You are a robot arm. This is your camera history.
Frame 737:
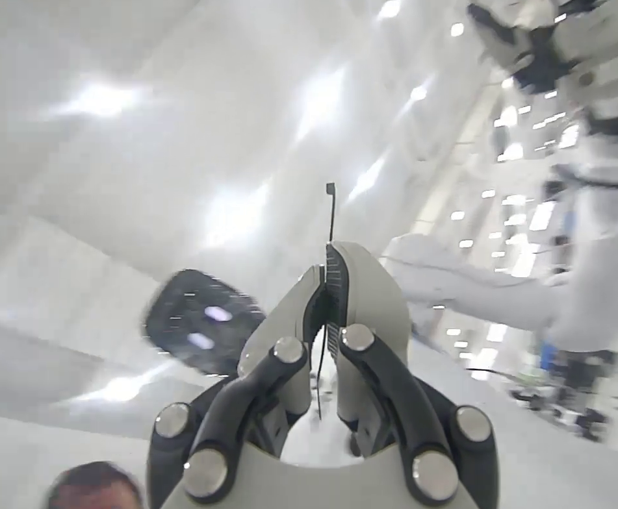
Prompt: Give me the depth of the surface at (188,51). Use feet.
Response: ~10.7 feet

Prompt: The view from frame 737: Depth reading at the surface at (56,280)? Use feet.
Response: ~9.5 feet

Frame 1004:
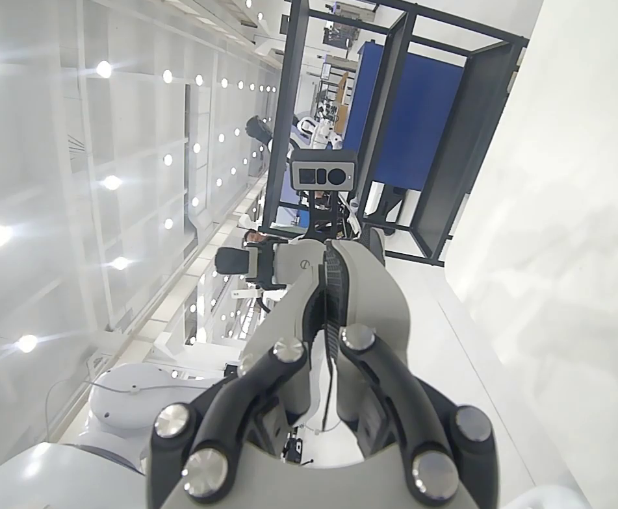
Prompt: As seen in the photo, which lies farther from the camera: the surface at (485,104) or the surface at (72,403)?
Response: The surface at (72,403)

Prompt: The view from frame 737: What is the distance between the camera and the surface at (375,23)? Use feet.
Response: ~13.9 feet

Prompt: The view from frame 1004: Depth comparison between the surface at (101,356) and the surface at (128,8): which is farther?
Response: The surface at (101,356)

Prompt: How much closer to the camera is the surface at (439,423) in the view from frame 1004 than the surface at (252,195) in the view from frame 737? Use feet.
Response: 13.2 feet

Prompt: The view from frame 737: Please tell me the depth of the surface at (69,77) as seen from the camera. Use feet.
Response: ~9.1 feet

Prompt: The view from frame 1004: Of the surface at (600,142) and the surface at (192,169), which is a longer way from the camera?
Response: The surface at (192,169)

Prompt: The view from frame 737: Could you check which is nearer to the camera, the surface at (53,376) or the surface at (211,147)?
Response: The surface at (53,376)

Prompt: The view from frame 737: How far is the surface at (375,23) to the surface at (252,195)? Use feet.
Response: ~9.6 feet

